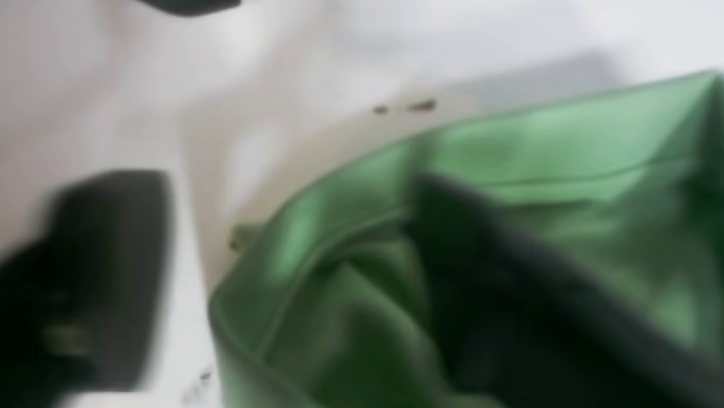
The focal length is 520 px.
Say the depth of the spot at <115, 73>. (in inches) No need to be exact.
7 in
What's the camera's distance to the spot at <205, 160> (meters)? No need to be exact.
0.18 m
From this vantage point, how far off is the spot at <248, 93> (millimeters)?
186 mm
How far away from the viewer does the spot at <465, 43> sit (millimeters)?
209 mm
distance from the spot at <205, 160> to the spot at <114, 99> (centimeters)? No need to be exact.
4 cm
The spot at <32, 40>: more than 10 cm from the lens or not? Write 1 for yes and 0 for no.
1
